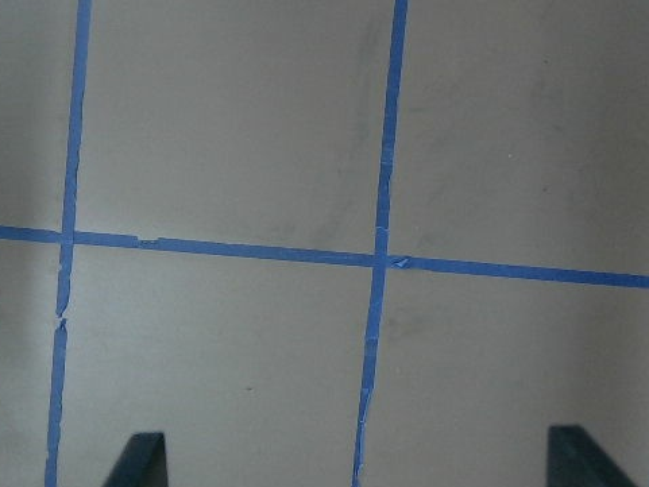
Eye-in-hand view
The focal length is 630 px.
* **the spot at (101, 31) depth (cm):** 46.9
* **the spot at (621, 395) camera range (cm):** 50.8
* **the spot at (470, 213) z-depth (cm):** 49.1
* **the spot at (505, 3) depth estimate (cm):** 47.8
